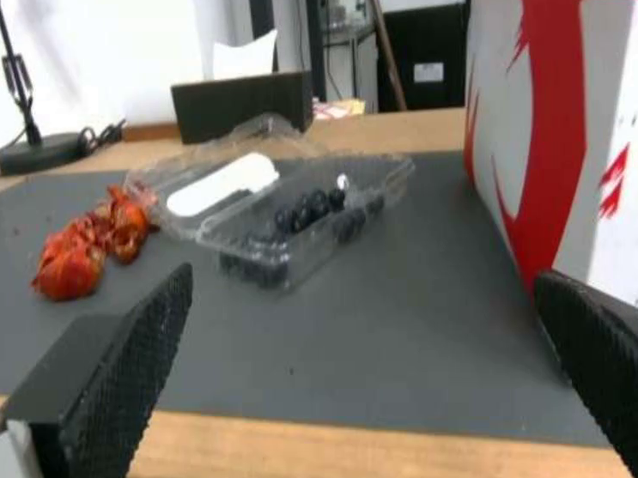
Looking through the camera, the point at 445,103 is about 259.3 cm away.
Looking through the camera, the point at 336,263 is about 34.4 cm away.
Looking through the camera, the point at 501,153 is about 28.2 cm away.
Looking through the camera, the point at 274,92 is about 70.9 cm away.
Looking through the camera, the point at 534,192 is about 23.6 cm away.
Looking through the camera, the point at 440,0 is about 241.3 cm away.
In the real scene, the point at 445,103 and the point at 501,153 are separated by 247.3 cm, point to point.
